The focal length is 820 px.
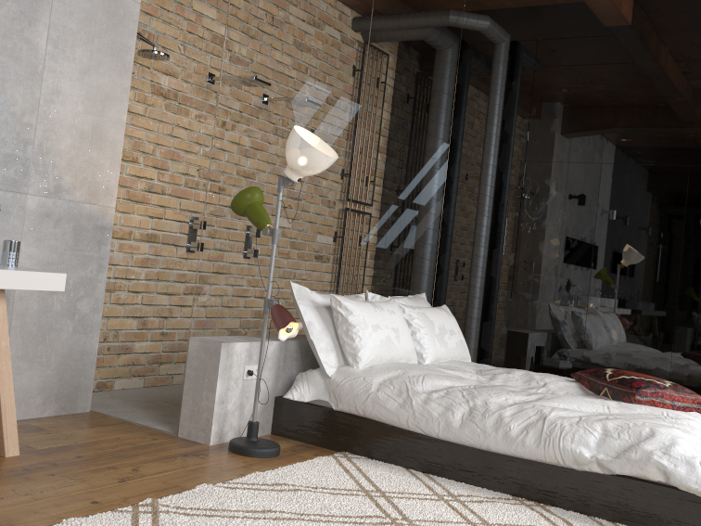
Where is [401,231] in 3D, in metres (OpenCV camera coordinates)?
(0.36, -0.23, 5.93)

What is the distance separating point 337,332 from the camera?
445cm

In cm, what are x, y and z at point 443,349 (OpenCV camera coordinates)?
(57, 53, 515)

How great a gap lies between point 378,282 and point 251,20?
7.07 ft

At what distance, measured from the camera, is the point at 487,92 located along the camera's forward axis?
289 inches

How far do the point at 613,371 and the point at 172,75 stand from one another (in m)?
3.23

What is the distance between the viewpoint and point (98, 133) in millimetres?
4234

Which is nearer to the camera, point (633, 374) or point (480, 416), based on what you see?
point (480, 416)

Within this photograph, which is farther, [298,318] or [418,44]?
[418,44]

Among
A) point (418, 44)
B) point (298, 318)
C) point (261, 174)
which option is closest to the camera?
point (261, 174)

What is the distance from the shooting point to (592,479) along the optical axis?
356 cm

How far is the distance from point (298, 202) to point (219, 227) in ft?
2.35

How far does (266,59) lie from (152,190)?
1318 mm

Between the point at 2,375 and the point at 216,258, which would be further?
the point at 216,258

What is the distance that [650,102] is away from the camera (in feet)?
21.8

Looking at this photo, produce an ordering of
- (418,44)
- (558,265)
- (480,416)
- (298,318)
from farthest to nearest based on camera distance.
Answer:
(558,265) > (418,44) > (298,318) > (480,416)

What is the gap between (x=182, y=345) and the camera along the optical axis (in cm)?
560

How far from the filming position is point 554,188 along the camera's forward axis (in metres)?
6.99

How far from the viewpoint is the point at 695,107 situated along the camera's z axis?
6.47 m

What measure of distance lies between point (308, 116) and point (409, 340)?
143cm

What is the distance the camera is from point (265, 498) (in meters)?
3.20

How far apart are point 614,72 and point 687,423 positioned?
3727 mm

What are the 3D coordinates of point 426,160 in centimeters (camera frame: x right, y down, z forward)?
(57, -77, 619)
